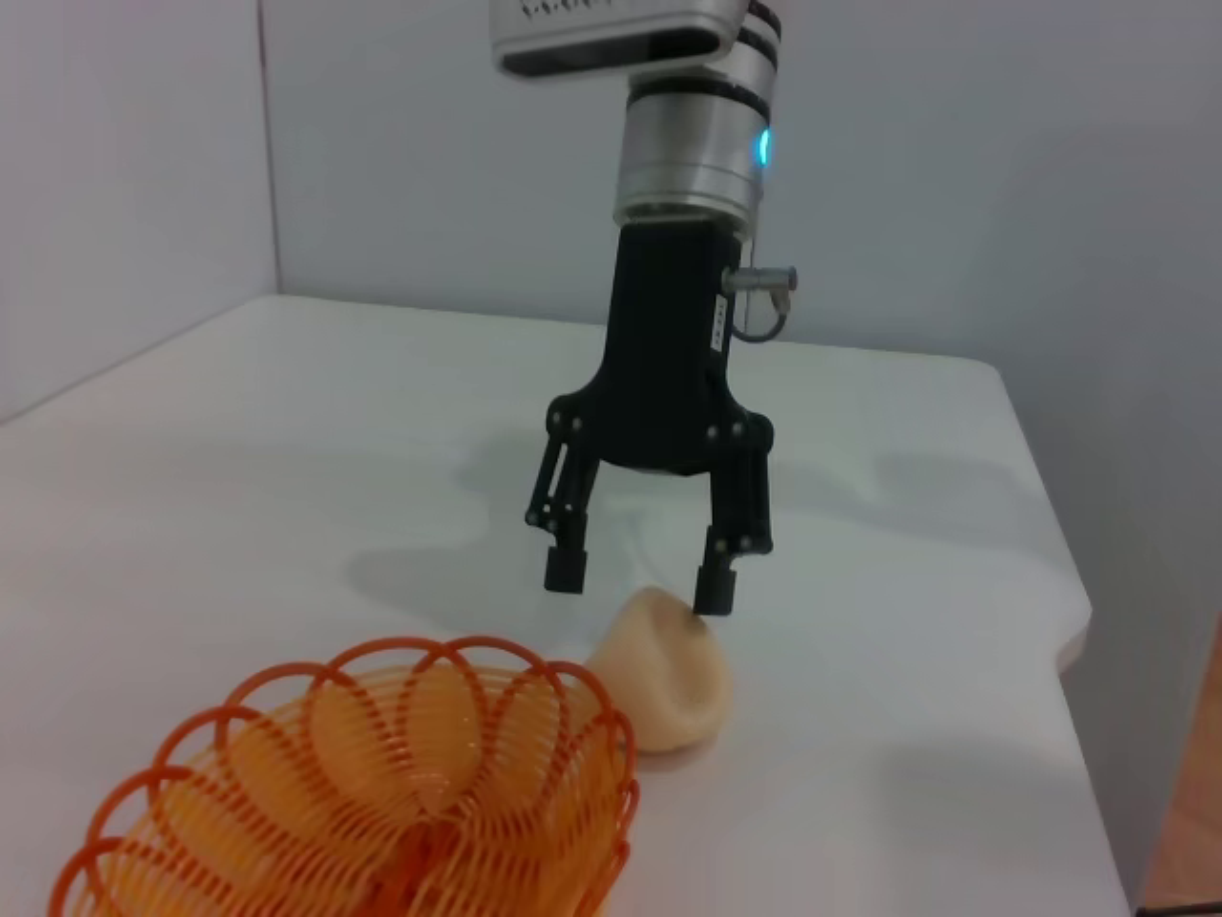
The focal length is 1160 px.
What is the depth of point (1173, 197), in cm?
76.1
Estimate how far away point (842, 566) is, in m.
0.55
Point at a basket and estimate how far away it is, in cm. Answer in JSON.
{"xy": [434, 778], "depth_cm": 36.2}
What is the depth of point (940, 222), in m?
0.80
